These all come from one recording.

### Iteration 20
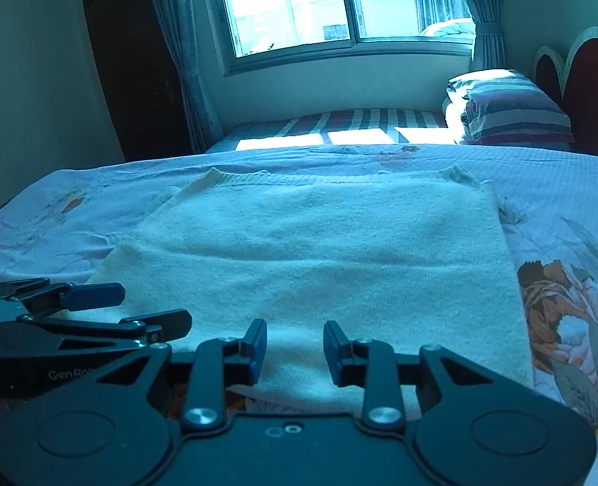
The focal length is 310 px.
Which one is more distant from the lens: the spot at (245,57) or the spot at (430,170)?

spot at (245,57)

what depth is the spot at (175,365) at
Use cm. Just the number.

8

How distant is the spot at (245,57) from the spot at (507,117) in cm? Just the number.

168


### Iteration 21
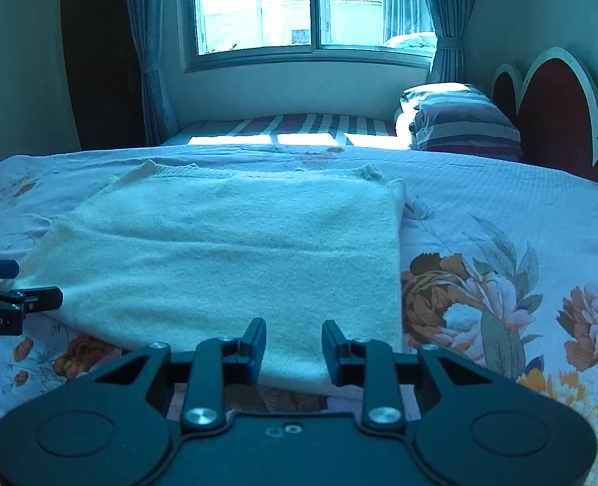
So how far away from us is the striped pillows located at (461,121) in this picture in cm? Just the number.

108

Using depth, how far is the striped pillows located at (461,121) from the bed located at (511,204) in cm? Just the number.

95


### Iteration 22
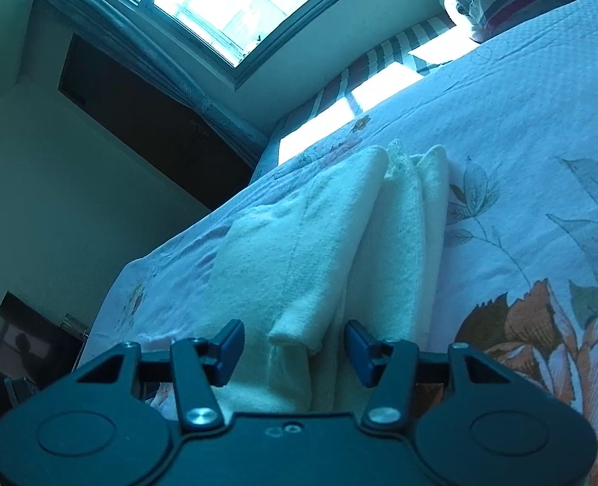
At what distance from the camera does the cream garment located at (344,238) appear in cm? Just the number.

19

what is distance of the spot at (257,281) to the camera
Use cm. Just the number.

23


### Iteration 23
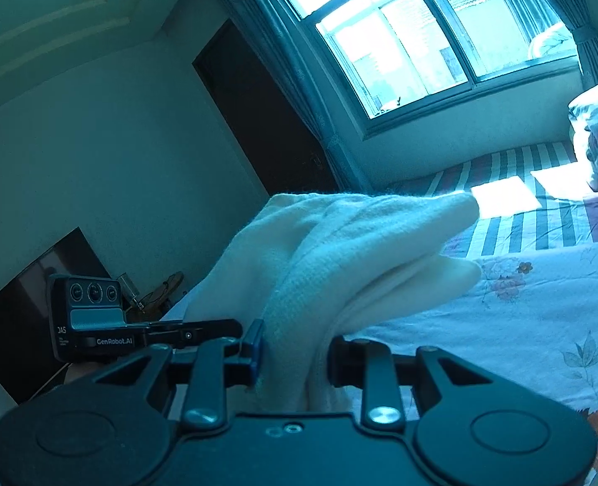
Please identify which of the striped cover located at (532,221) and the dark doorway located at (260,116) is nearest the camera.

striped cover

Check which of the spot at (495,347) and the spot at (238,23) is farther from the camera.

spot at (238,23)

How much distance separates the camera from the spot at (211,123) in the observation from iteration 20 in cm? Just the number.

199

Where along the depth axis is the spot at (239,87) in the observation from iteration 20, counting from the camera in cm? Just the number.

193


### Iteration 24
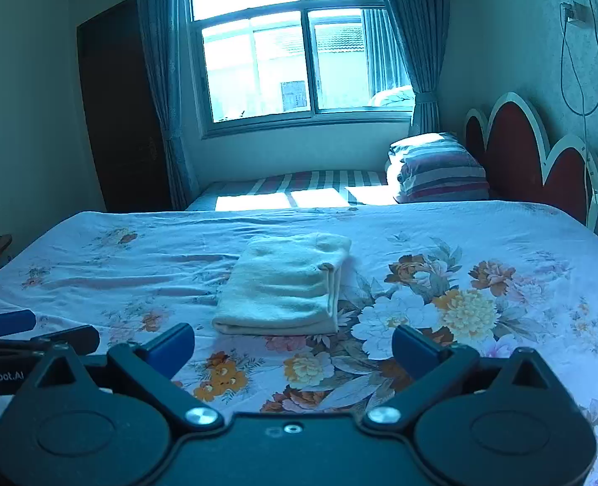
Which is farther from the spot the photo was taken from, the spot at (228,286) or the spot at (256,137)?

spot at (256,137)

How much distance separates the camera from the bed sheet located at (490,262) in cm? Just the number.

56

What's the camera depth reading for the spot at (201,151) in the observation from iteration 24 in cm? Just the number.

238

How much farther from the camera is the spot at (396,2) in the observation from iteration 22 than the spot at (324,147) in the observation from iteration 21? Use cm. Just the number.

76

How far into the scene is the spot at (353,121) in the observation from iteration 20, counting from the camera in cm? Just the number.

167

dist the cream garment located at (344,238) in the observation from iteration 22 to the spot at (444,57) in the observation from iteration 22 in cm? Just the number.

112

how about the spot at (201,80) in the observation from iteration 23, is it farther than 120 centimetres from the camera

yes

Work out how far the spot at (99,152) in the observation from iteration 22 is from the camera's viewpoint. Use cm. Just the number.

234

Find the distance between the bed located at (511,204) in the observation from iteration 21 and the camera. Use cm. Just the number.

33

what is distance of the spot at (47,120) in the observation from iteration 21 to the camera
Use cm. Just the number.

182

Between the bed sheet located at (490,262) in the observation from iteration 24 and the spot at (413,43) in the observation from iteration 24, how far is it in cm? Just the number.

192

